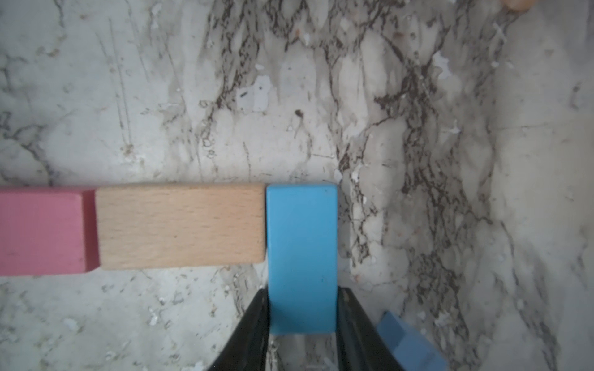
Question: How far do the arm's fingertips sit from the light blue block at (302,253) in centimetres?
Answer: 2.7

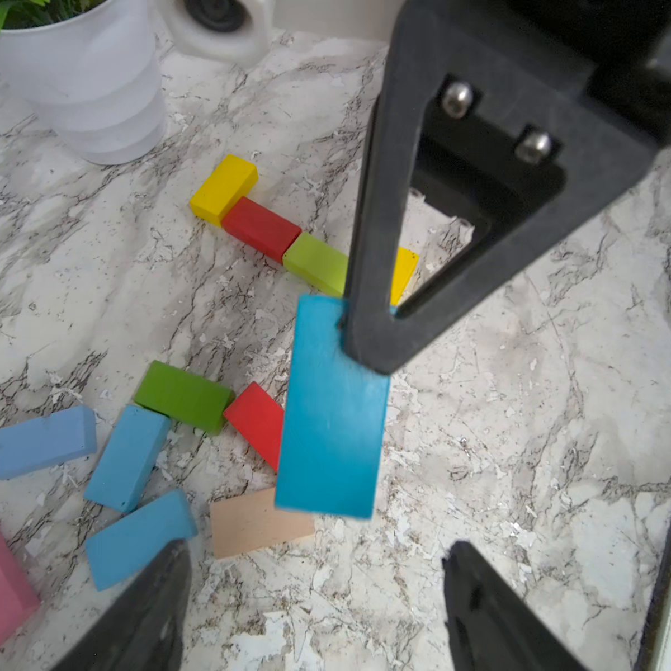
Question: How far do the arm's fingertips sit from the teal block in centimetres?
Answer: 3.5

